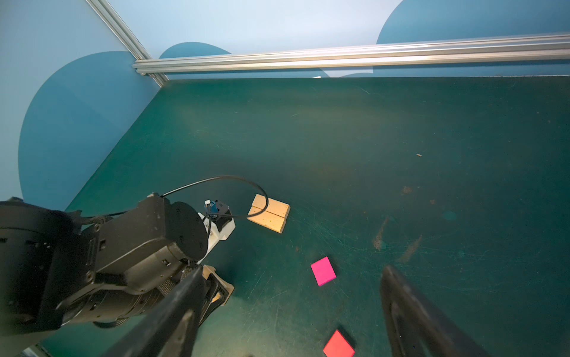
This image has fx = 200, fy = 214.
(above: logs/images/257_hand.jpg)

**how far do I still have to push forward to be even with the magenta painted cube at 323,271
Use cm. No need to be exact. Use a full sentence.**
The along-axis distance from the fingertips to the magenta painted cube at 323,271 works out to 15 cm.

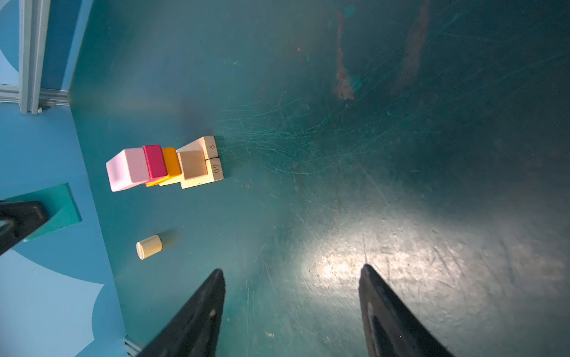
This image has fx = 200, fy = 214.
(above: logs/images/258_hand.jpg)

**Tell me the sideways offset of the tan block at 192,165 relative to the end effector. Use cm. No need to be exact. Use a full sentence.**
Measured left/right from the fingertips, the tan block at 192,165 sits 10 cm to the left.

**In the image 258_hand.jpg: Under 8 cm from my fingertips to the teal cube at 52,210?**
no

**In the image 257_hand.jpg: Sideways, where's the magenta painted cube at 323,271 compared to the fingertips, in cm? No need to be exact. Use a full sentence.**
For the fingers to line up with the magenta painted cube at 323,271, the hand should shift 6 cm to the right.

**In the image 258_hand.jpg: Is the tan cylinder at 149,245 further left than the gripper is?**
yes

